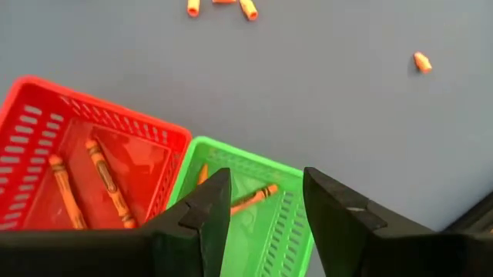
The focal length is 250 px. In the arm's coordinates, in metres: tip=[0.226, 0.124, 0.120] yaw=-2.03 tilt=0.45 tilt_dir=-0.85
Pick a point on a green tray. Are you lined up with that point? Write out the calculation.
Green tray: at (262, 201)
Going straight down, the gripper lands at: (237, 166)
Offset right in the picture ≈ 0.030 m
Offset up in the picture ≈ -0.035 m
Picture right, in the arm's axes = (cos(yaw), sin(yaw)) = (cos(-2.03), sin(-2.03)) = (-0.443, -0.896)
Picture up, in the arm's axes = (-sin(yaw), cos(yaw)) = (0.896, -0.443)
Move = offset right × picture right + offset up × picture up = 0.030 × (-0.443, -0.896) + (-0.035) × (0.896, -0.443) = (-0.045, -0.011) m
New position = tip + move = (0.226, 0.124) + (-0.045, -0.011) = (0.181, 0.113) m
Length of the move = √((-0.045)² + (-0.011)²) = 0.046 m
Lined up (within 0.02 m)? 0.046 ≥ 0.02, so no
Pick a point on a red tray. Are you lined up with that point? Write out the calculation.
Red tray: at (46, 131)
Going straight down, the gripper lands at: (237, 166)
Offset right in the picture ≈ -0.144 m
Offset up in the picture ≈ 0.025 m
Picture right, in the arm's axes = (cos(yaw), sin(yaw)) = (cos(-2.03), sin(-2.03)) = (-0.443, -0.896)
Picture up, in the arm's axes = (-sin(yaw), cos(yaw)) = (0.896, -0.443)
Move = offset right × picture right + offset up × picture up = -0.144 × (-0.443, -0.896) + 0.025 × (0.896, -0.443) = (0.086, 0.118) m
New position = tip + move = (0.226, 0.124) + (0.086, 0.118) = (0.312, 0.242) m
Length of the move = √(0.086² + 0.118²) = 0.146 m
Lined up (within 0.02 m)? 0.146 ≥ 0.02, so no
